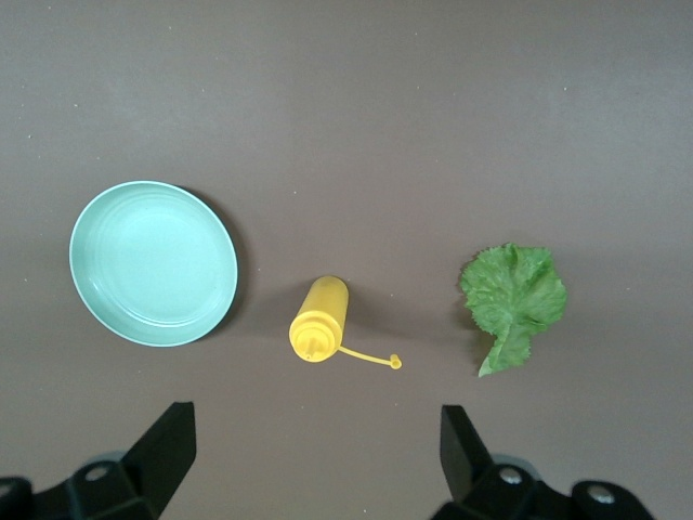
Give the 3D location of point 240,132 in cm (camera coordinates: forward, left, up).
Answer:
(47.1, 12.2, 14.6)

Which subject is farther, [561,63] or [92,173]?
[92,173]

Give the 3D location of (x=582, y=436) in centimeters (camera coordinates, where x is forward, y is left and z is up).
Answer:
(54.0, -30.3, -22.7)

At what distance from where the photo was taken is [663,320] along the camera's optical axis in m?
0.501

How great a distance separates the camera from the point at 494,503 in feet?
0.309

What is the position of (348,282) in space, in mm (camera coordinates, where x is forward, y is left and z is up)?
(505, 1, -24)

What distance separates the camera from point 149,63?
18.06 inches

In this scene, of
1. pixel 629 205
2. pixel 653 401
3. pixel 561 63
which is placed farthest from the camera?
pixel 653 401

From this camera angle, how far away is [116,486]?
101 mm

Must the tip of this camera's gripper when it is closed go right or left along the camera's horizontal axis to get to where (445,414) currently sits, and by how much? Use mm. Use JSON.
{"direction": "right", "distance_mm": 44}

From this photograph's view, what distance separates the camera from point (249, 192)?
486mm

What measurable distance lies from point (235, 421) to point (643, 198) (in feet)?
1.864

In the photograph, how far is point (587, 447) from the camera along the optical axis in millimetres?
543

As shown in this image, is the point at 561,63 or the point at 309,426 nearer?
the point at 561,63

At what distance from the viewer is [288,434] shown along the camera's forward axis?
1.824 feet

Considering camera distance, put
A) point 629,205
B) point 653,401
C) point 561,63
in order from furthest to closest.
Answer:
point 653,401, point 629,205, point 561,63

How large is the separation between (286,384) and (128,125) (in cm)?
36.3

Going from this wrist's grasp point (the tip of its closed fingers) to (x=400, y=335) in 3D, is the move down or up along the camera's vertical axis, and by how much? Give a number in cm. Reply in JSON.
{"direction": "down", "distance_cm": 3.1}

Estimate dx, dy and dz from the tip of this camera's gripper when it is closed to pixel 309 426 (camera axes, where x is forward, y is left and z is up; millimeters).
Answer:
(388, 42, -157)

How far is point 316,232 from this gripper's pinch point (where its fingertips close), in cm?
34.4

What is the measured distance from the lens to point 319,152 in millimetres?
472

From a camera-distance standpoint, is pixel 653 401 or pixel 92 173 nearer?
pixel 92 173

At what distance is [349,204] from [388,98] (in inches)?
4.86

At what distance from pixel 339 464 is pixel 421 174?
1.291 ft

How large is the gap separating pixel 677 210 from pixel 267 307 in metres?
0.488

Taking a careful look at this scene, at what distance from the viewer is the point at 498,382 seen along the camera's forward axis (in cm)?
52.8

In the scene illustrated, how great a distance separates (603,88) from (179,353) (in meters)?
0.585
